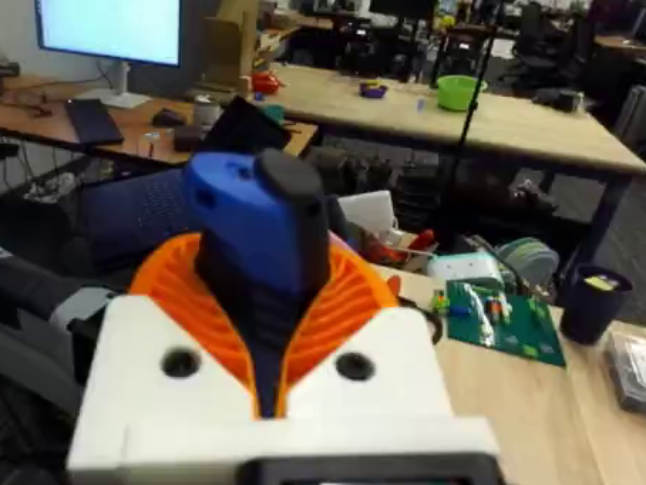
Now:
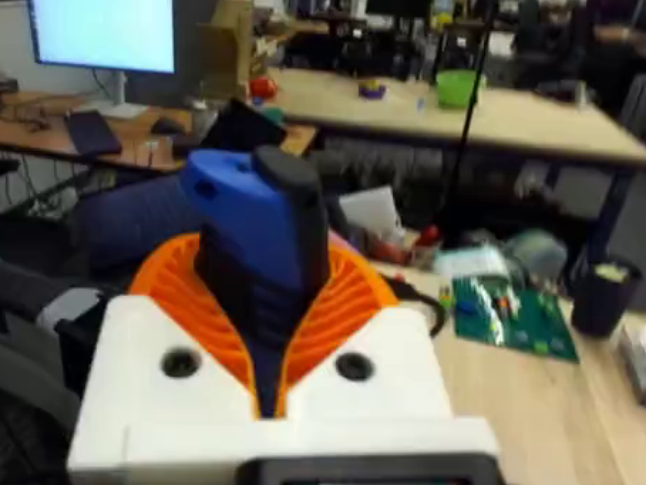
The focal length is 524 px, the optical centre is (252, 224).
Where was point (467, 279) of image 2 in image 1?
[461, 282]
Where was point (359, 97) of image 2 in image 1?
[359, 96]
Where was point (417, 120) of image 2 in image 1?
[416, 121]
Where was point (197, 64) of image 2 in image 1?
[201, 57]
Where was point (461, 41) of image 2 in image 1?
[464, 47]
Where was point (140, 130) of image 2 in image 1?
[141, 121]
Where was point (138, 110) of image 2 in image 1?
[140, 100]
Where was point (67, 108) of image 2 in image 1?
[69, 96]
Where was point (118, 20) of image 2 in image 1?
[124, 9]
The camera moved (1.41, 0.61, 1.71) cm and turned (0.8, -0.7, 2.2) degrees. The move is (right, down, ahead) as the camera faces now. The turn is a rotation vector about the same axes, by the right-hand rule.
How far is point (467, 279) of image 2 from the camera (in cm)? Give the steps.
In image 1: (461, 282)
Lens distortion: small
Without the rotation = (461, 282) rotated by (-0.8, 0.7, -2.2) degrees = (471, 281)
Shift in x = 471 - 467 = 4 px, too small to triangulate
Depth by eye ~ 90.6 cm
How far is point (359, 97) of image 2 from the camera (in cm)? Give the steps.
In image 1: (359, 96)
Lens distortion: small
Without the rotation = (359, 96) rotated by (-0.8, 0.7, -2.2) degrees = (360, 99)
Shift in y = 99 - 97 = 2 px, too small to triangulate
Depth by eye ~ 244.7 cm
